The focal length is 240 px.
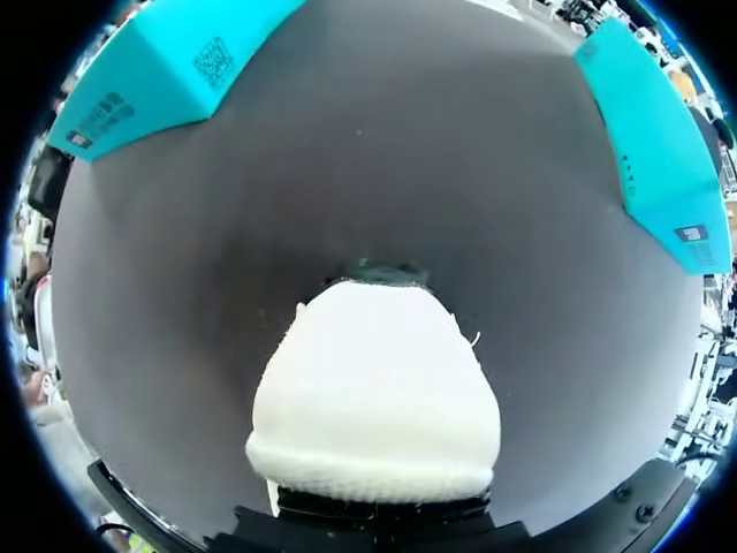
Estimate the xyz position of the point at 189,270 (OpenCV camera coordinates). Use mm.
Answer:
(-141, -10, 133)

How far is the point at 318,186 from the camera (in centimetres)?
13.8

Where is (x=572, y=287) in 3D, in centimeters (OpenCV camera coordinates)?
(14.7, 0.3, 14.8)

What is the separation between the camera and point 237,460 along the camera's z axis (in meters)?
0.135

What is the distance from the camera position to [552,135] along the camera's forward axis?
0.484 ft

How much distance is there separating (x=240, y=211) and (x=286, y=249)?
0.149 ft

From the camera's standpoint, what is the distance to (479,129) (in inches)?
5.65

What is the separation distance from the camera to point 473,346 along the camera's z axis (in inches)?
5.66

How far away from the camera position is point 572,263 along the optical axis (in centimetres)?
14.8

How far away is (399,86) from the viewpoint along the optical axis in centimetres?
14.0

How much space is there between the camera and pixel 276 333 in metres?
0.137

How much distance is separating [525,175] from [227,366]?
25.5 centimetres

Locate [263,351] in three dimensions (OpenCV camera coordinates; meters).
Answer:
(-0.078, 0.044, 0.137)

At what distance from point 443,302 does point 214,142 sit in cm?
21.1

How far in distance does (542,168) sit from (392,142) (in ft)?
0.396

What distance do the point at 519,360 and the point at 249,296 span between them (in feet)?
0.611

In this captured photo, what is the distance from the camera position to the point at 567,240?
0.484ft

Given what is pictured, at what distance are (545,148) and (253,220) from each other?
231mm
